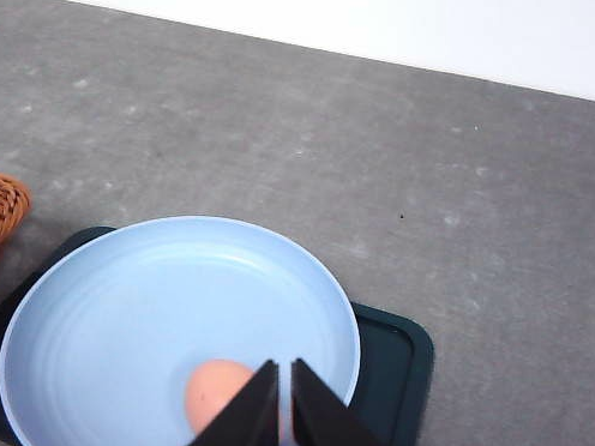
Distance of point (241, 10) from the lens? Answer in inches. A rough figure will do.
I'd estimate 28 inches.

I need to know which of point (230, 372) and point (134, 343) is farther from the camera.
Point (134, 343) is farther.

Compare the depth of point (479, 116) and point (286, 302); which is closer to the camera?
That's point (286, 302).

